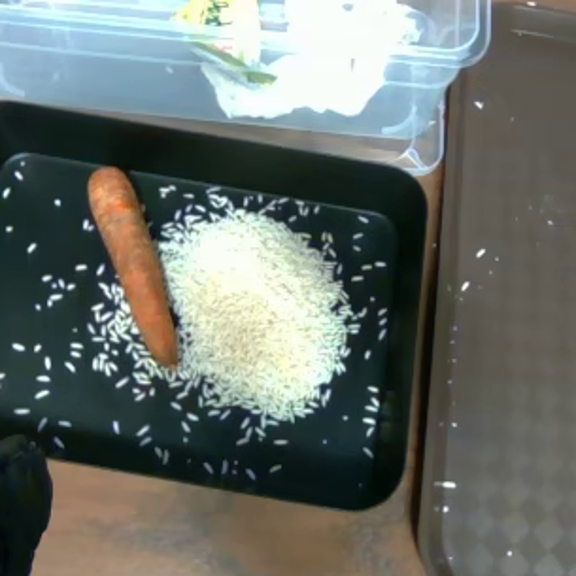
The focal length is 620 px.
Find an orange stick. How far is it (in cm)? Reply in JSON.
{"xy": [112, 193], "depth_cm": 34.5}
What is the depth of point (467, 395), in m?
0.339
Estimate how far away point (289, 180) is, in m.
0.371
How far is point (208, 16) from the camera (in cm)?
38.9
